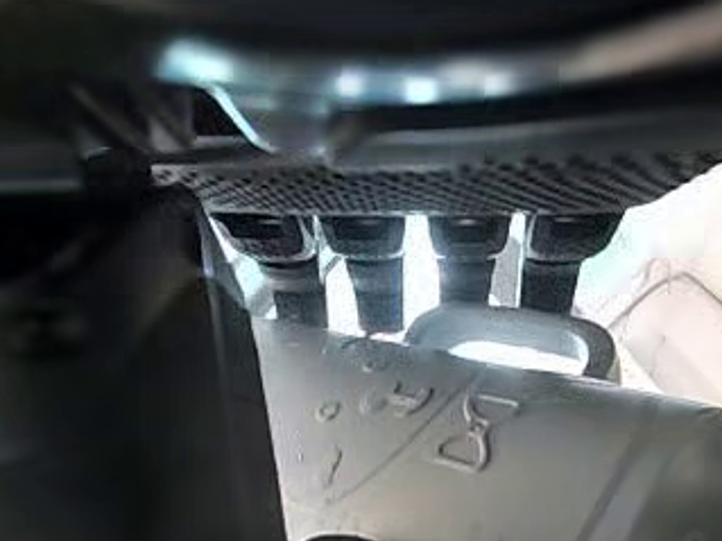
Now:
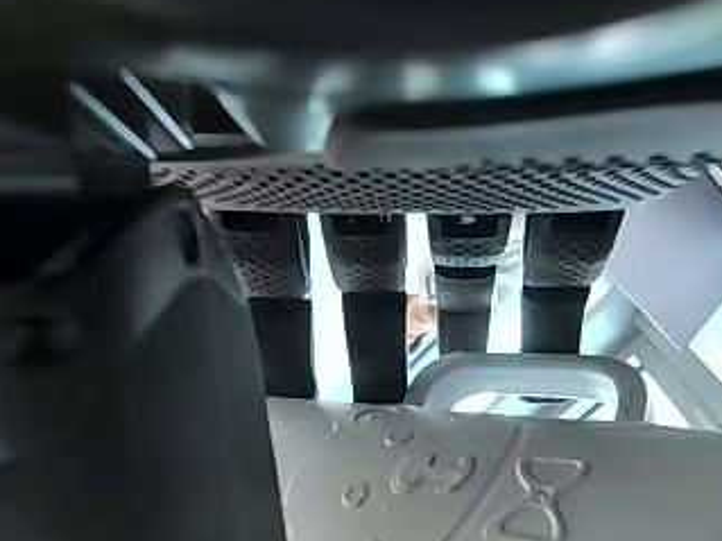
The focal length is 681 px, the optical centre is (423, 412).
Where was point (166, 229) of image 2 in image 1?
on the gripper
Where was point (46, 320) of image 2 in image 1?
on the gripper
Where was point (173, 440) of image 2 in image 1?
on the gripper
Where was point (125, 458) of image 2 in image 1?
on the gripper
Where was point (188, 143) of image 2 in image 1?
on the gripper
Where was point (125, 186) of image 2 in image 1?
on the gripper
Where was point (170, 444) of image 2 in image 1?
on the gripper
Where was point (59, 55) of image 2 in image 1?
on the gripper
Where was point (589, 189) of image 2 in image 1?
on the gripper
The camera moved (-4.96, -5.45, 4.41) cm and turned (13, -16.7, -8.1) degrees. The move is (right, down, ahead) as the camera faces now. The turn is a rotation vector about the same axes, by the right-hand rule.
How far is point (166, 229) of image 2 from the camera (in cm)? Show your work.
Same point in image 1: it moves with the camera, so can't triangulate
Depth ~ 5.2 cm
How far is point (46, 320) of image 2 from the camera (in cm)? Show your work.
Same point in image 1: it moves with the camera, so can't triangulate
Depth ~ 4.5 cm
